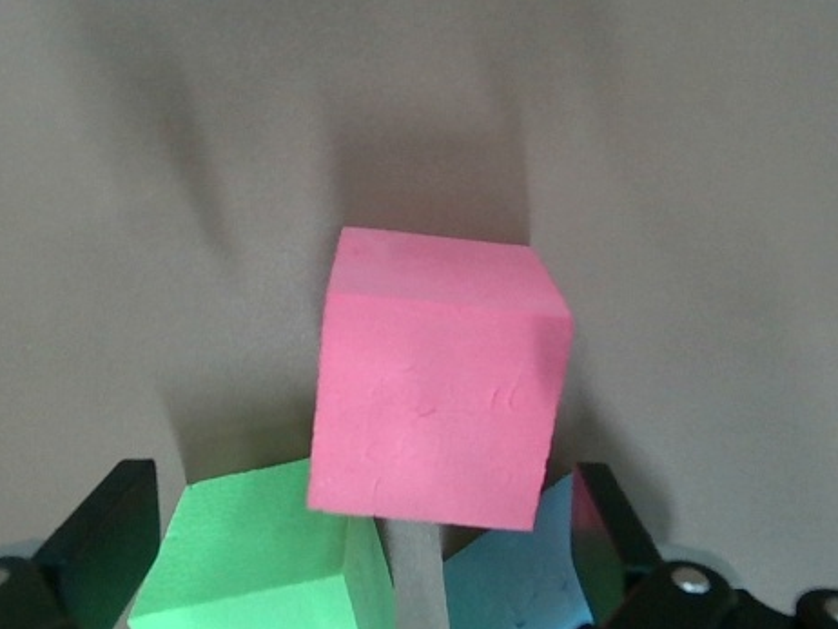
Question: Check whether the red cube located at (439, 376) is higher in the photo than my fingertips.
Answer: yes

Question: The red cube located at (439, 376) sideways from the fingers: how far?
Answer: 0.018 meters to the right

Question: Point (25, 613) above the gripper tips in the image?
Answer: no

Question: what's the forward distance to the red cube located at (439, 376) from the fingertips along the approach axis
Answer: 0.006 meters

